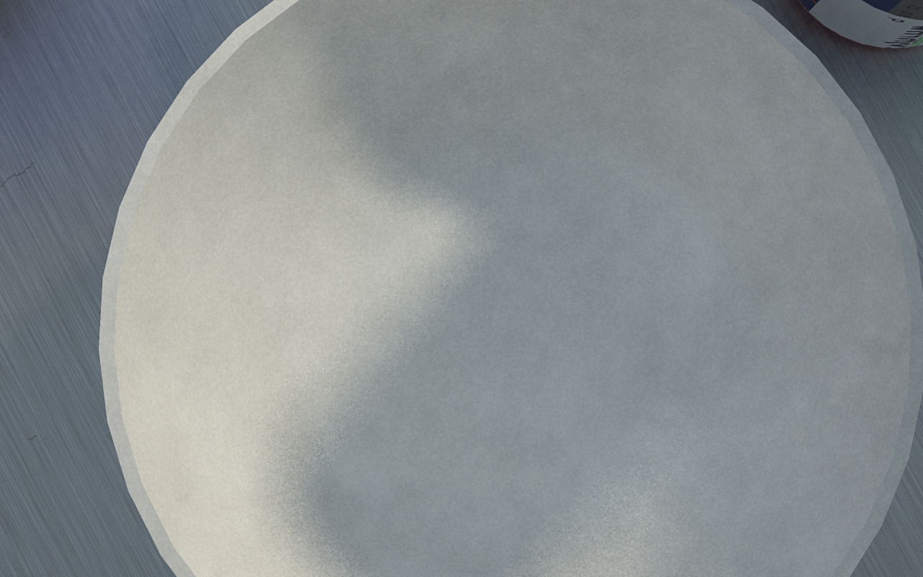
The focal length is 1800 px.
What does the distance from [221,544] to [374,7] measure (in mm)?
115

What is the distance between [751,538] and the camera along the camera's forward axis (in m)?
0.377

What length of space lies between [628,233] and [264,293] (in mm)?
82

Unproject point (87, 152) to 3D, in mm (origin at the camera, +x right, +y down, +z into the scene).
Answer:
(-85, -31, 407)

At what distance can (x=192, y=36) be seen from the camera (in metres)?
0.408

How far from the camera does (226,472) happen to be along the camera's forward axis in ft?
1.237

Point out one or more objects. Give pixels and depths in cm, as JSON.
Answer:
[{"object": "bowl", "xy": [512, 298], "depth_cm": 40.1}]

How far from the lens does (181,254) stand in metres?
0.373

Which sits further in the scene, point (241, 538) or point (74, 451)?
point (74, 451)

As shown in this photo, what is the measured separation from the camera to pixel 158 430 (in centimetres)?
36.5

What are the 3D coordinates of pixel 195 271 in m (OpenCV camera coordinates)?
(-0.056, -0.004, 0.377)

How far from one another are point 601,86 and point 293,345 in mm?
88

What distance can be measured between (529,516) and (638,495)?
2.5 cm

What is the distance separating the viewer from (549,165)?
0.402 m

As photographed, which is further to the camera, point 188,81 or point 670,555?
point 670,555

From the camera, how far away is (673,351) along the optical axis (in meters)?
0.400

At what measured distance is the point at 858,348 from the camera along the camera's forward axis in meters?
0.370
